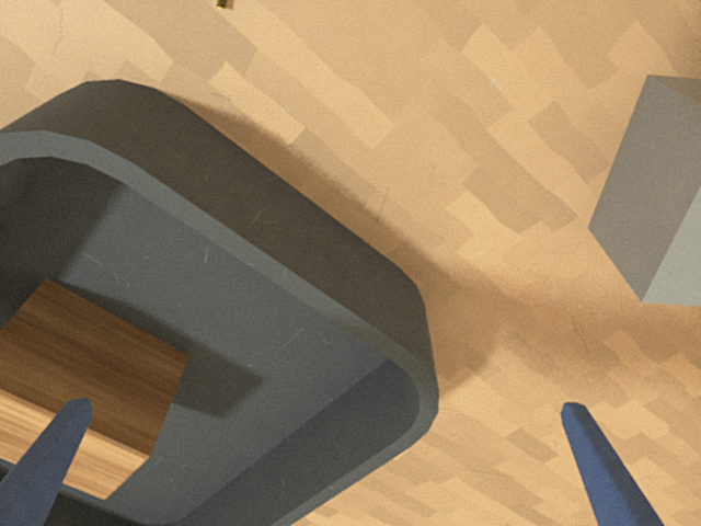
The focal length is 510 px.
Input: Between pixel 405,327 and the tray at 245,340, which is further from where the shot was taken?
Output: the tray at 245,340
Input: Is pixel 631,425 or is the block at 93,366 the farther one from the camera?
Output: pixel 631,425
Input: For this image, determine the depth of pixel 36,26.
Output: 0.154 meters
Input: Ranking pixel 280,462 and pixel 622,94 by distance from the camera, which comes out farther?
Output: pixel 280,462
